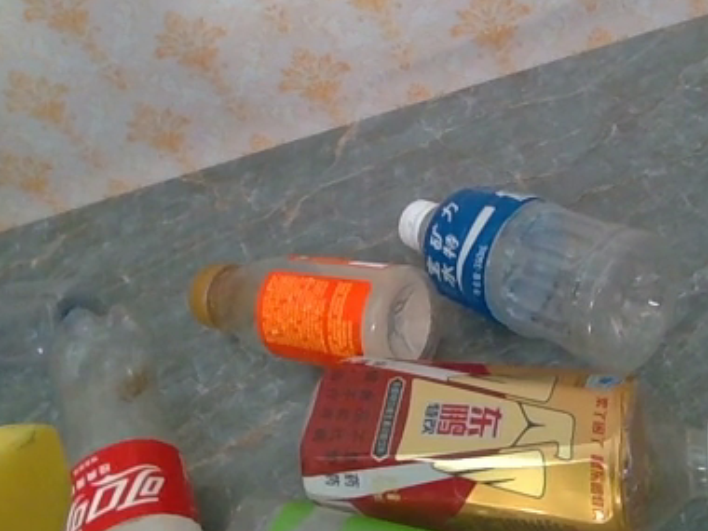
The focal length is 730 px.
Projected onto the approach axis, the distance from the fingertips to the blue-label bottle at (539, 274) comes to 208 mm.
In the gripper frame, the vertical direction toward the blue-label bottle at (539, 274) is down.
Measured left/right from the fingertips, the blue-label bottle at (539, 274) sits 51 mm to the right.
